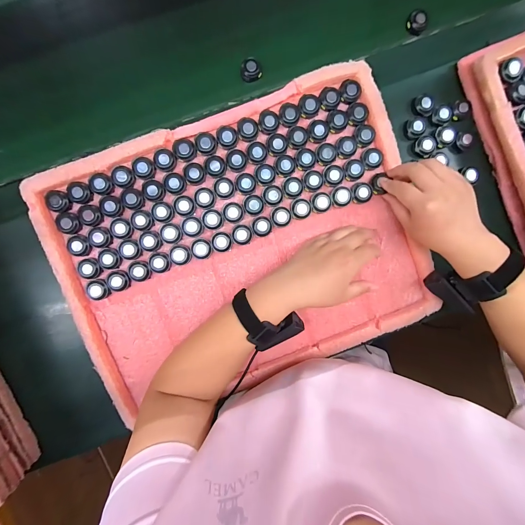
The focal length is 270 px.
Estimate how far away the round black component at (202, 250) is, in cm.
38.3
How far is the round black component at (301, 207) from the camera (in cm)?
38.6
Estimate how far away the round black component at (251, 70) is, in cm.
39.1
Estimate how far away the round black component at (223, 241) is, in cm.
38.1
